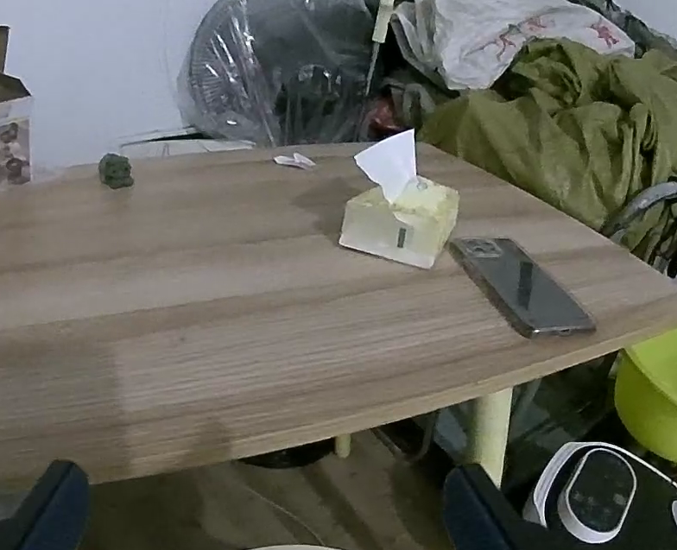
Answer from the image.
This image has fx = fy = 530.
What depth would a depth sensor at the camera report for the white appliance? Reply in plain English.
28 in or so.
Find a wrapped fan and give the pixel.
<281, 65>
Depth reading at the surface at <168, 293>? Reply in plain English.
Maybe 16 in.
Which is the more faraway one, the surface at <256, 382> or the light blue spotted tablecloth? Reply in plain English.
There isn't a light blue spotted tablecloth in this view.
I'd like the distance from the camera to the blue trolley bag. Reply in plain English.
I don't see a blue trolley bag.
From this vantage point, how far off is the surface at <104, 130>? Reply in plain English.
Approximately 37 in.
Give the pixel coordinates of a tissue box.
<400, 216>
